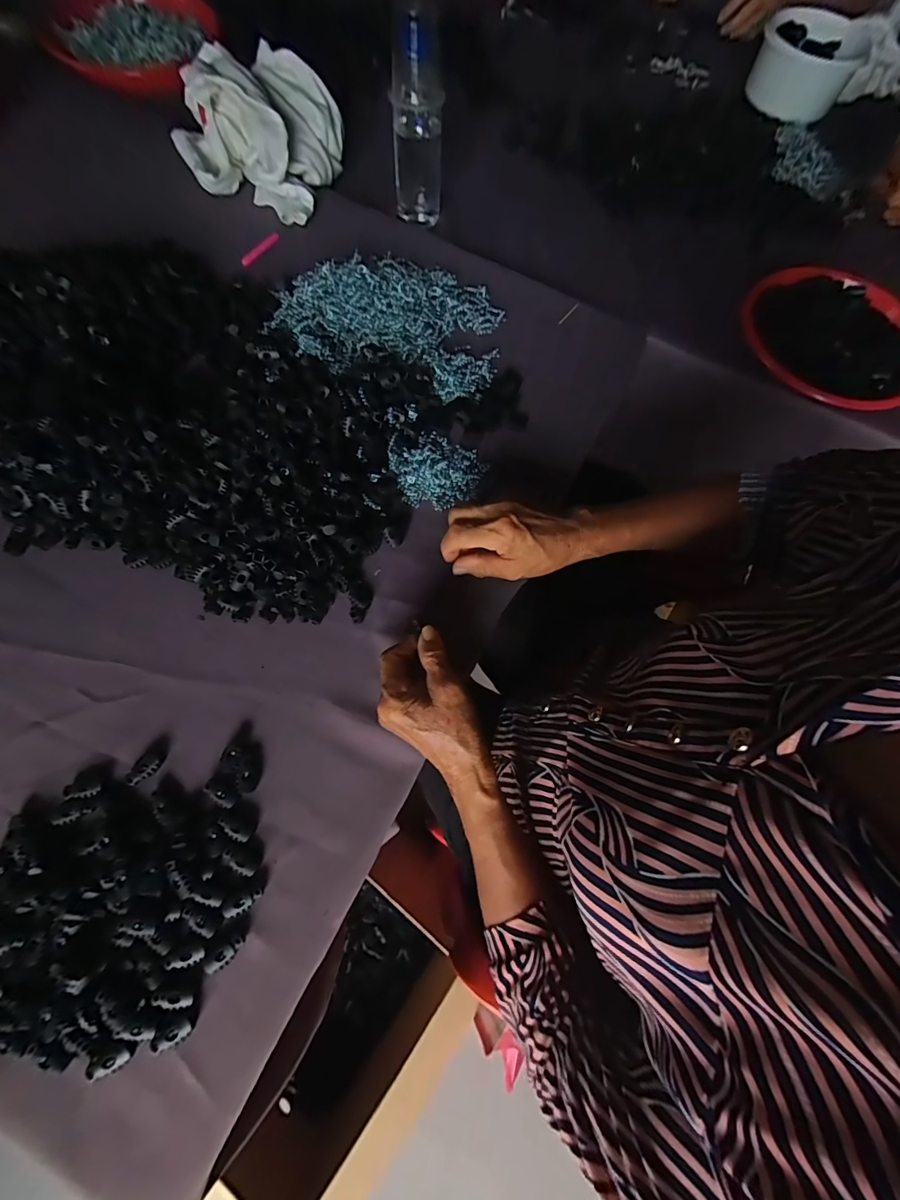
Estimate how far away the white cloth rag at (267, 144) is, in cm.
54.7
